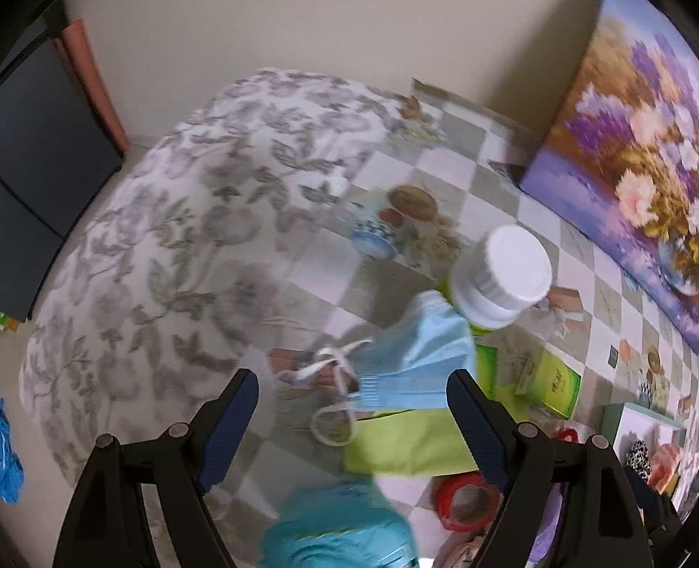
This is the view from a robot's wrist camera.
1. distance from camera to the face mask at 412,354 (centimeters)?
17.4
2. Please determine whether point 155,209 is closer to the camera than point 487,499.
No.
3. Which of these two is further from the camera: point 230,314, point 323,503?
point 230,314
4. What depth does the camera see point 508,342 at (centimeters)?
22.6
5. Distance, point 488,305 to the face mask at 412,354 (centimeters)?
5.7
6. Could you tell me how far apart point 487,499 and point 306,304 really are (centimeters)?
23.4
